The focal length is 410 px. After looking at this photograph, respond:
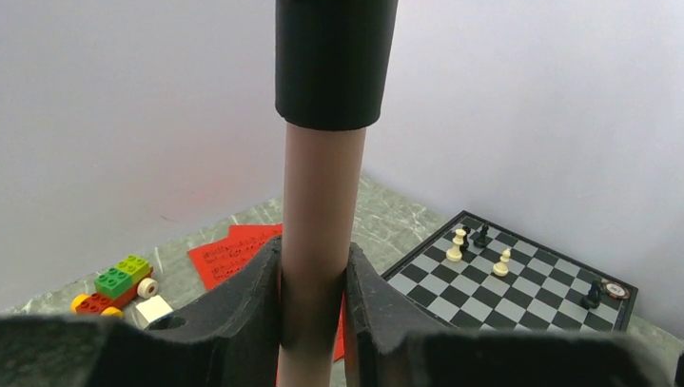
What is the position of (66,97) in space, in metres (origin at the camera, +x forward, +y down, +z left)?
(0.488, -0.117, 0.335)

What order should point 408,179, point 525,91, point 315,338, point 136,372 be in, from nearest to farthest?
point 136,372 → point 315,338 → point 525,91 → point 408,179

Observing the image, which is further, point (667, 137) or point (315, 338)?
point (667, 137)

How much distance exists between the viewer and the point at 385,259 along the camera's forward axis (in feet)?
2.299

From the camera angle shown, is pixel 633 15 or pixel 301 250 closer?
pixel 301 250

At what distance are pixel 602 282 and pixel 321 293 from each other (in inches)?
28.22

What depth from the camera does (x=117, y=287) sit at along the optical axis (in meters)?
0.523

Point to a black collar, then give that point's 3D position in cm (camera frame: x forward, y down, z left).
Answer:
(330,55), at (8.5, -2.8, 0.2)

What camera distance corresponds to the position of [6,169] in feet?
1.544

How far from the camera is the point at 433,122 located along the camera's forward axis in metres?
0.835

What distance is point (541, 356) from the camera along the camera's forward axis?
3.3 centimetres

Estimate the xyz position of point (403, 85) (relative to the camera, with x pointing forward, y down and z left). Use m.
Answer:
(0.852, -0.223, -0.127)

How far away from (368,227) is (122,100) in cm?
45.8

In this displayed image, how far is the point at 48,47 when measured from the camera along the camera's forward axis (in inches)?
17.89

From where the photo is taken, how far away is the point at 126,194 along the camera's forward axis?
0.594m

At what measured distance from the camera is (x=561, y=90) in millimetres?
661

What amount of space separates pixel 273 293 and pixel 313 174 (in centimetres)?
3.6

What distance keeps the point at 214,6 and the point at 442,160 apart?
0.510m
